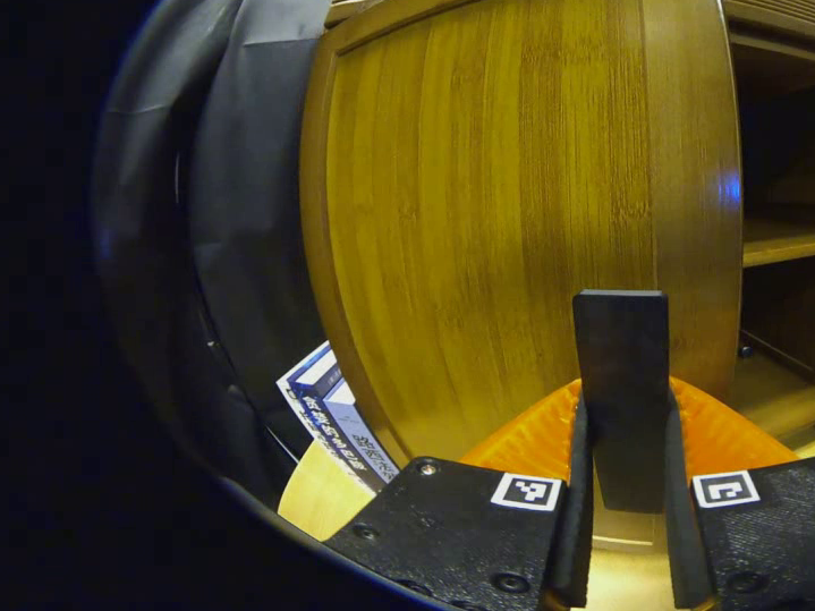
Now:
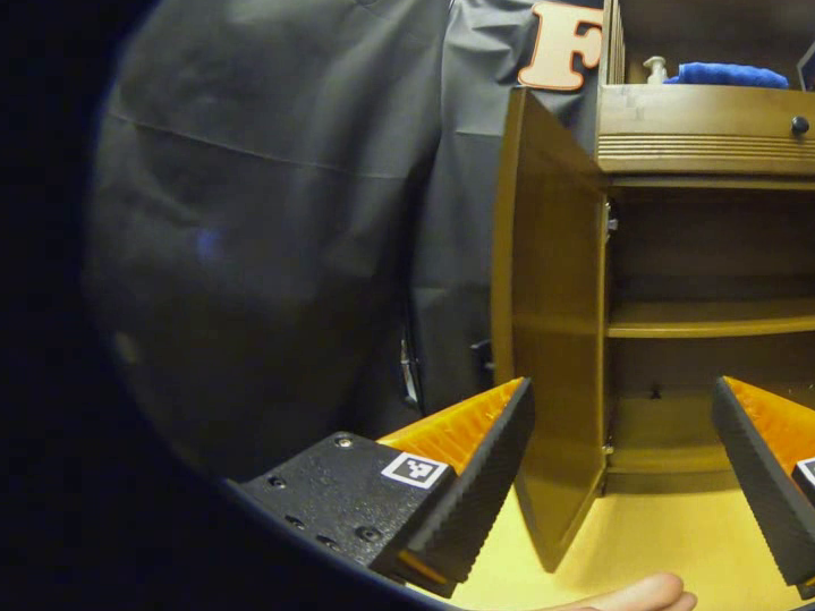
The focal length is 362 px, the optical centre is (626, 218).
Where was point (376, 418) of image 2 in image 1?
[212, 413]
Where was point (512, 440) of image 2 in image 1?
on the gripper
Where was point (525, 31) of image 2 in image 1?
out of view
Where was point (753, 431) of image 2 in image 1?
on the gripper
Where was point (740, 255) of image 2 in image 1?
hidden
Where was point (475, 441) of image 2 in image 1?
on the gripper
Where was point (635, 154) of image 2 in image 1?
out of view
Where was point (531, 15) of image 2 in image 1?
out of view
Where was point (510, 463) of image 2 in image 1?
on the gripper
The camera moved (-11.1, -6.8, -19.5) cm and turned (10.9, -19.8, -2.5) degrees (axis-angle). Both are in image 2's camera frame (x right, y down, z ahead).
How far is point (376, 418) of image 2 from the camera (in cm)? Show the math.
Match in image 1: (212, 413)
Lens distortion: too large to triangulate
Depth ≈ 47.2 cm
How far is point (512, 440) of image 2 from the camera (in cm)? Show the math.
Match in image 1: it moves with the camera, so can't triangulate
Depth ≈ 10.4 cm
